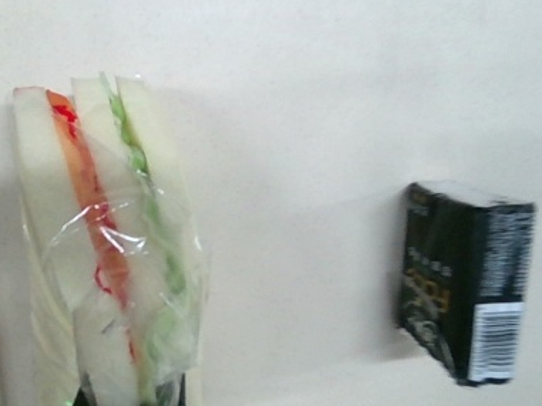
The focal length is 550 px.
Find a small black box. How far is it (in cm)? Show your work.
Position in the image: (464, 280)
Edges: (401, 279), (525, 293)
Size in the image = sqrt((525 - 401)^2 + (293 - 279)^2) = 125 px
Physical size ≈ 5.1 cm
Distance = focal length * physical size / size in the image = 550 * 5.1 / 125 = 22.4 cm
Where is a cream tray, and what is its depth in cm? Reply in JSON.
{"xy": [317, 81], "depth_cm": 23.5}
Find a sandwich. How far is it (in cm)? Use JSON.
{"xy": [113, 239], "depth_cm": 14.6}
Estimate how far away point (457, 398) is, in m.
0.279
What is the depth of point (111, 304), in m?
0.137
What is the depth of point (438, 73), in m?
0.242
